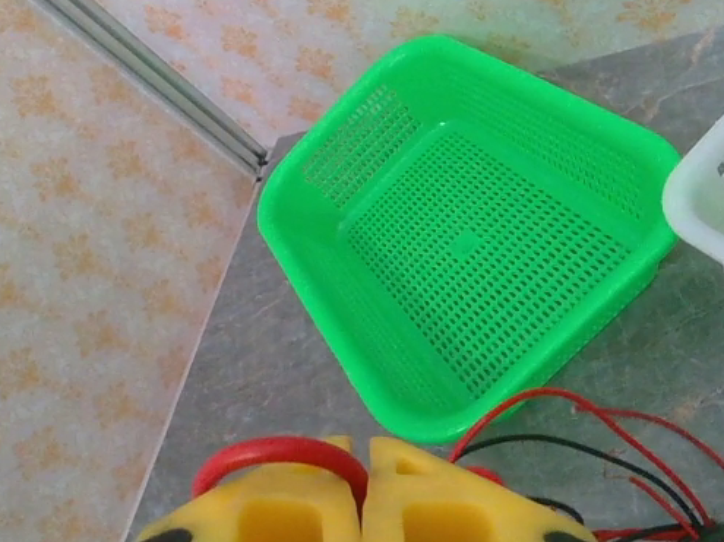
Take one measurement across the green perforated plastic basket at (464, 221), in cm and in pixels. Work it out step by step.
Actual size ≈ 26.4 cm
Edges: (330, 347), (586, 103)
Size in the image = √((586 - 330)² + (347 - 103)²) = 354 px
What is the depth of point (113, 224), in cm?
71.5
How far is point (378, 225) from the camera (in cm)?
61.8
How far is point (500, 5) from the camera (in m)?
0.543
